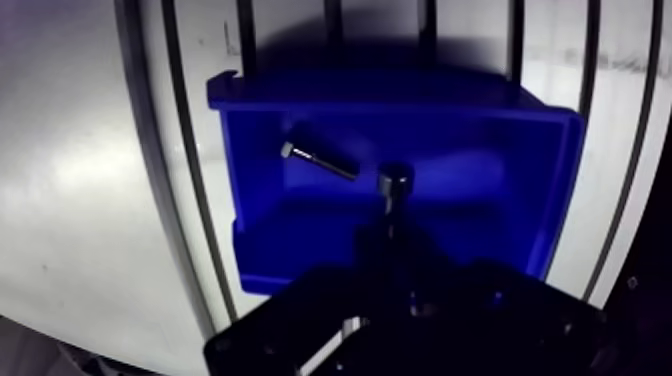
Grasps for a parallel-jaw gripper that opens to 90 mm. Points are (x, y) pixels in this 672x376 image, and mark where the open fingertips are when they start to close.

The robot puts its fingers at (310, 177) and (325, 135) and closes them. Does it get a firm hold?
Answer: Yes

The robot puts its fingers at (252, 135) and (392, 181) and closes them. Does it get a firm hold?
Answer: No

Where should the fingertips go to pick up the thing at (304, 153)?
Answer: [[312, 178], [332, 139]]

